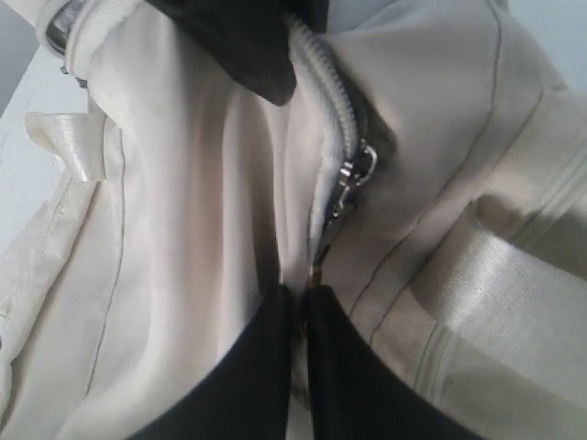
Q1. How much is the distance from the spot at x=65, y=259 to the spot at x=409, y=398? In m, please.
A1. 0.263 m.

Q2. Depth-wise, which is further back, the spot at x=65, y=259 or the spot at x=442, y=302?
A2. The spot at x=65, y=259.

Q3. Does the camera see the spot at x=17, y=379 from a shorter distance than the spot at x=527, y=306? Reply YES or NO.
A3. NO.

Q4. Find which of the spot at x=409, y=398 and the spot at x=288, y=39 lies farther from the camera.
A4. The spot at x=288, y=39.

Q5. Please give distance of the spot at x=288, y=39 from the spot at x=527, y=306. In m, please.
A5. 0.105 m.

